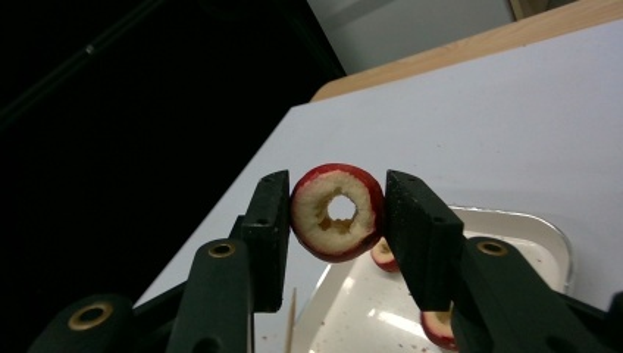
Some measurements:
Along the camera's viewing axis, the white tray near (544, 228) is 17.6 centimetres out.
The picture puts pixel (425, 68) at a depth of 44.7 centimetres.
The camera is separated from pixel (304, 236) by 8.3 centimetres.
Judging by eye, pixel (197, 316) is 4.9 centimetres from the camera.
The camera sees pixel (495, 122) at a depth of 27.3 centimetres.
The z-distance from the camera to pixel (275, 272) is 6.9 centimetres.
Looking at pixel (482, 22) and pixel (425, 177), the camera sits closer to pixel (425, 177).
